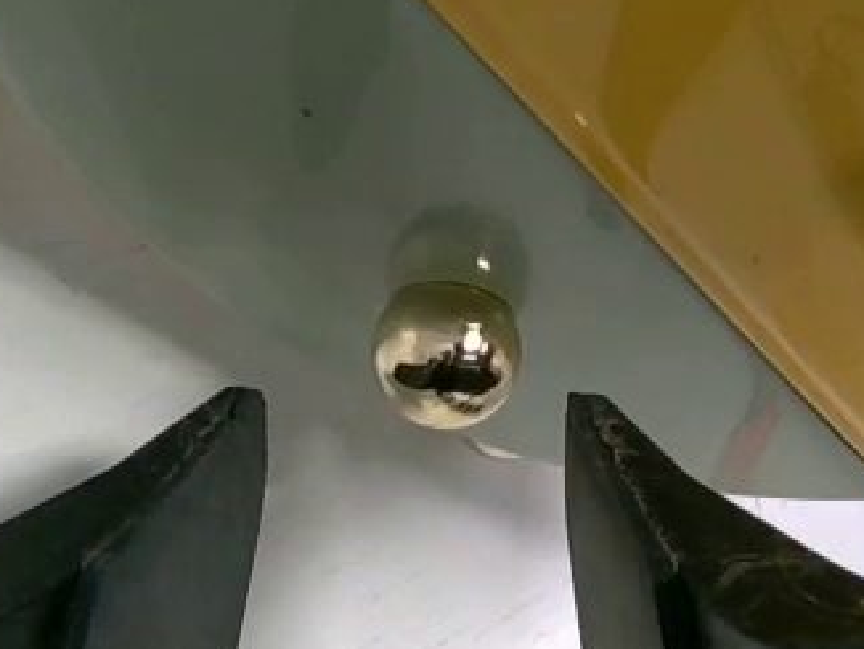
Let me know whether the silver knob located at (x=449, y=345) exceeds 10 mm in width. True or false?
True
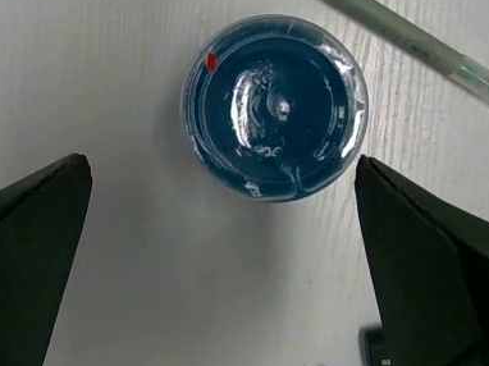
Let me know whether the blue jar located at (x=274, y=92) exceeds 40 mm in width. True or false?
True
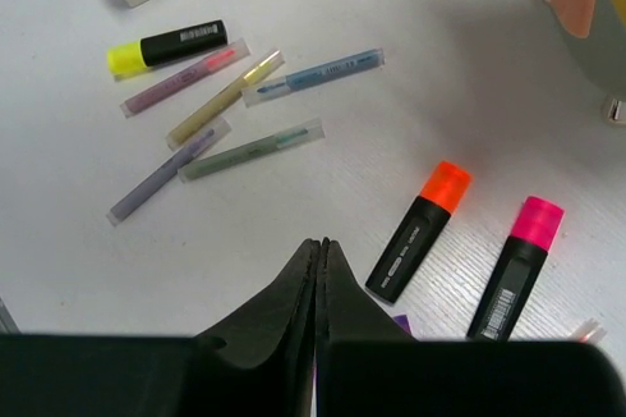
Let me know whether the orange-capped highlighter located at (x=432, y=209) exceeds 40 mm in width. True or false?
False
